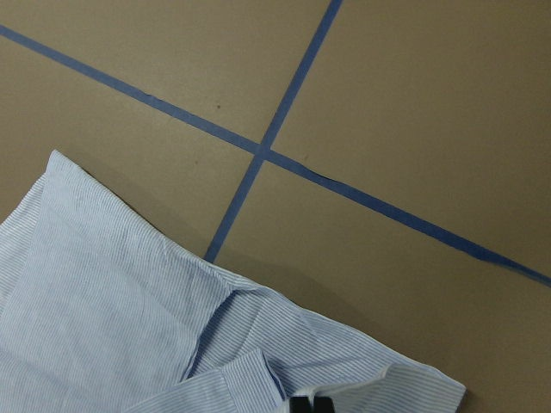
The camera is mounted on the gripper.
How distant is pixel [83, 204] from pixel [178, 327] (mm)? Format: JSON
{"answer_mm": 145}
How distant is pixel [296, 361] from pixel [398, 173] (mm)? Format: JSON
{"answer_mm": 169}
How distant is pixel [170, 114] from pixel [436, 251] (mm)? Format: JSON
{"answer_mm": 262}
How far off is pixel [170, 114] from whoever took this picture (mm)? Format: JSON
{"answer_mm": 374}
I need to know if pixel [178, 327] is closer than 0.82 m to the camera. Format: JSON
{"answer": true}
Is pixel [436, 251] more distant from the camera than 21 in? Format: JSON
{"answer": false}
